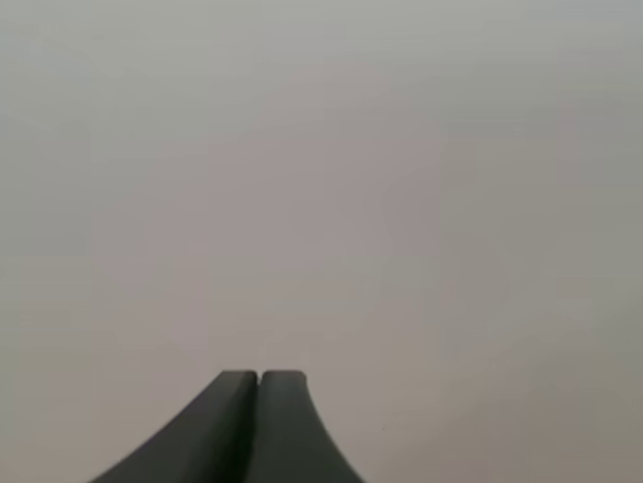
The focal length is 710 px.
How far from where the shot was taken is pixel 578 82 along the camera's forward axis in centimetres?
42.4

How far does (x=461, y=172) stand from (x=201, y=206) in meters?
0.167

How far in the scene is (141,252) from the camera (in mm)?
467

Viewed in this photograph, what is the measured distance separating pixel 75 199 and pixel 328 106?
0.551 ft

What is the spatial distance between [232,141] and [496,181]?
16.9cm

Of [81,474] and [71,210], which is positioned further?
[81,474]

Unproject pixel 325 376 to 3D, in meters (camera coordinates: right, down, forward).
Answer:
(0.003, 0.096, 0.510)

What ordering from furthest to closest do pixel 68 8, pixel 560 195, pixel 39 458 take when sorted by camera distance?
pixel 39 458 → pixel 560 195 → pixel 68 8

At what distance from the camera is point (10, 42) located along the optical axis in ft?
1.301

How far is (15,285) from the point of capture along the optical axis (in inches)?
18.67

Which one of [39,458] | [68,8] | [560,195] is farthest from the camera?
[39,458]

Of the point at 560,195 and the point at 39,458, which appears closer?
the point at 560,195

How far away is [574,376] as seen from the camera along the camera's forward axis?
1.685ft

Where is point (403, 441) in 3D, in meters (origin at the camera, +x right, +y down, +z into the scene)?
(0.062, 0.150, 0.535)

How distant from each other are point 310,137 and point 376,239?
8.3 cm

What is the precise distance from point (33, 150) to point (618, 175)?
36.5 centimetres

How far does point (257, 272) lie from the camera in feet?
1.561

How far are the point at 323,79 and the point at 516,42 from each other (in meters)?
0.116

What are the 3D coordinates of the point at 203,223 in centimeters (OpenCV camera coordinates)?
(-7.6, -1.2, 45.9)

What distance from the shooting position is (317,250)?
47.0 centimetres

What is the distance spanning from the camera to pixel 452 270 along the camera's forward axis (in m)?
0.478

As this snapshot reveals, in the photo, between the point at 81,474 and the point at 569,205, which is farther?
the point at 81,474

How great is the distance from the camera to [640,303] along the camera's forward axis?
0.490m
